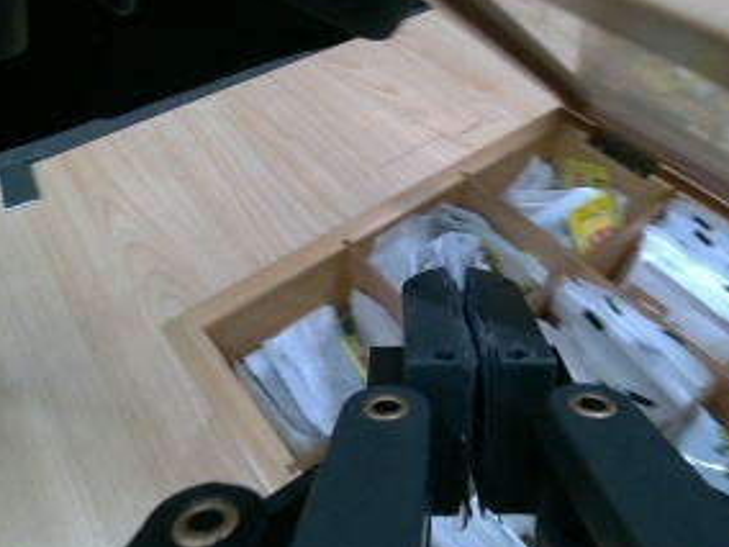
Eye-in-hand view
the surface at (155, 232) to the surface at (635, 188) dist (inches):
10.9
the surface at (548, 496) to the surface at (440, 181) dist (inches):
7.8
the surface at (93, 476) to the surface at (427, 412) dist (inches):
9.6
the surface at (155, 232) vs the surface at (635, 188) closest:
surface at (635, 188)
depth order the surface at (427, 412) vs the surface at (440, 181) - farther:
surface at (440, 181)
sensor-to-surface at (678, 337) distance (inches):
7.7
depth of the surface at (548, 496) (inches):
2.9
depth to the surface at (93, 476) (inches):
10.3
